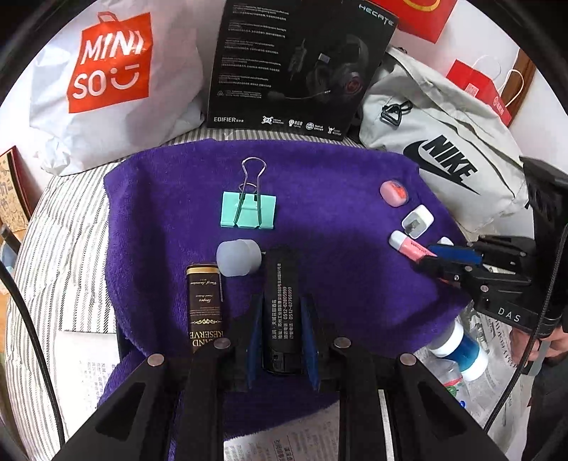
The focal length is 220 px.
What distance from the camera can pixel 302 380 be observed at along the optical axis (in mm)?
113

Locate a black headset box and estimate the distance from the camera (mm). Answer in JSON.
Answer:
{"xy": [298, 64], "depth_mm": 192}

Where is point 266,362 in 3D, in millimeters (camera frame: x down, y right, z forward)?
(59, -7, 100)

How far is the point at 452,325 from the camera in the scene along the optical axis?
0.429ft

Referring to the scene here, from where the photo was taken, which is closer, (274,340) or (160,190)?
(274,340)

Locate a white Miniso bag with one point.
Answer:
(114, 82)

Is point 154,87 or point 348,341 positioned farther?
point 154,87

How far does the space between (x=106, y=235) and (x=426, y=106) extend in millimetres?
436

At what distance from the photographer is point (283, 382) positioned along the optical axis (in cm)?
11.1

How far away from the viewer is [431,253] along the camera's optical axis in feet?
0.544

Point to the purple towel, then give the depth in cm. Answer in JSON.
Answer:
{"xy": [320, 248], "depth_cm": 17.3}

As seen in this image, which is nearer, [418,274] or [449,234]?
[418,274]

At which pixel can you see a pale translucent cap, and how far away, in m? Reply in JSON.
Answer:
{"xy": [237, 257], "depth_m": 0.129}

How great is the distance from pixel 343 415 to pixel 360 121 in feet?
1.244

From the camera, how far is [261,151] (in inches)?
7.45

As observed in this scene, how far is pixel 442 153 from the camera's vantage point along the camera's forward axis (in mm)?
236

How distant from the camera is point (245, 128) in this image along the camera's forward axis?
0.263 m

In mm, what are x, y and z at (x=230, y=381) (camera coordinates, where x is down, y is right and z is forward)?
(47, -18, 64)

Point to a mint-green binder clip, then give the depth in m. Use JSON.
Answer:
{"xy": [249, 210], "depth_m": 0.163}

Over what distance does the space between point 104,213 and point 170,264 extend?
95 millimetres

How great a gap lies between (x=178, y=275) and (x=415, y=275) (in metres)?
0.208

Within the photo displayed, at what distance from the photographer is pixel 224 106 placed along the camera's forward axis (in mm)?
225
